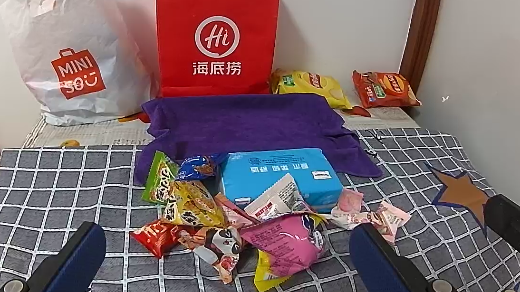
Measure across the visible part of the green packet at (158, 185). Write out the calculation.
Physical size ≈ 6.7 cm
Edges: (153, 203), (168, 156)
Apparent size = sqrt((168 - 153)^2 + (203 - 156)^2) = 49 px
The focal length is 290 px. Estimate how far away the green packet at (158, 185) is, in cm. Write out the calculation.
Depth = focal length * physical size / apparent size = 290 * 6.7 / 49 = 39.7 cm
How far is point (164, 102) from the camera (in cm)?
55.4
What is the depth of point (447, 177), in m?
0.448
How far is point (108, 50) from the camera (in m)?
0.466
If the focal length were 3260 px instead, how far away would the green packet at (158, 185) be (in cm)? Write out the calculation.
Depth = focal length * physical size / apparent size = 3260 * 6.7 / 49 = 445.8 cm
